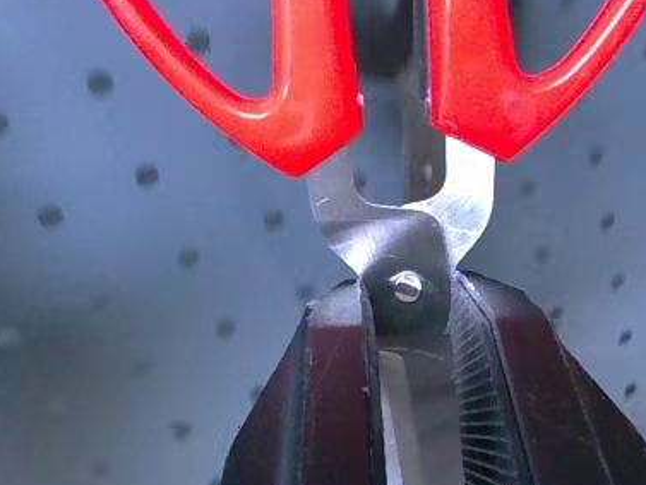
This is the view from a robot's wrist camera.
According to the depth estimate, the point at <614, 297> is 227 millimeters from the camera.
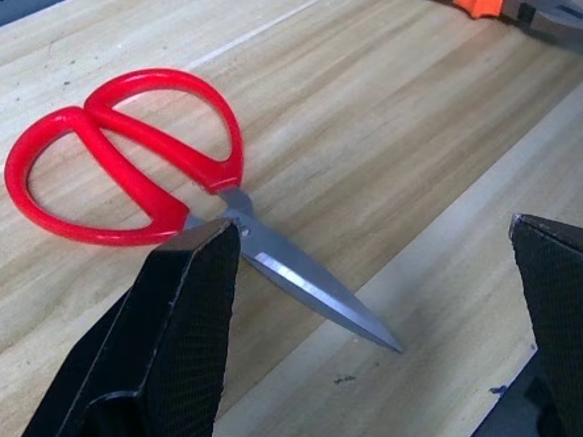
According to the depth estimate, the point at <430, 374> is 153 millimeters from the camera.
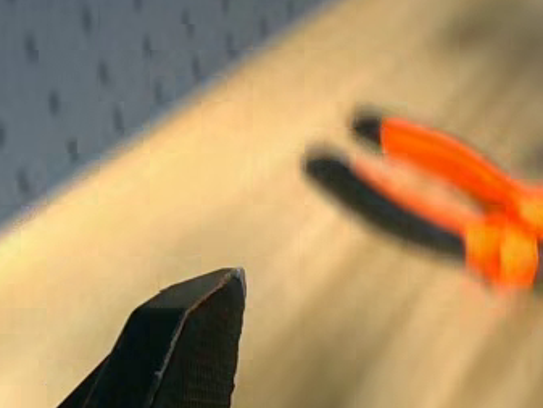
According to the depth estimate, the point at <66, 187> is 280 millimeters from the camera.
